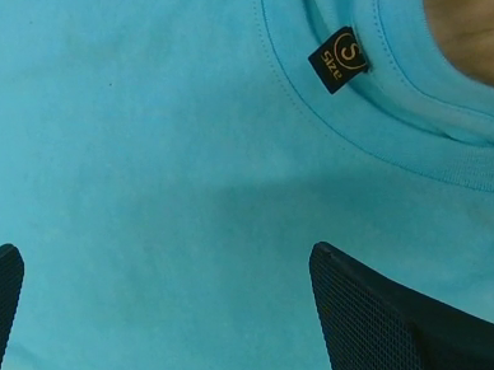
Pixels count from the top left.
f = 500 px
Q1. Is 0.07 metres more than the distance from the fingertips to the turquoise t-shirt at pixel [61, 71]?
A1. No.

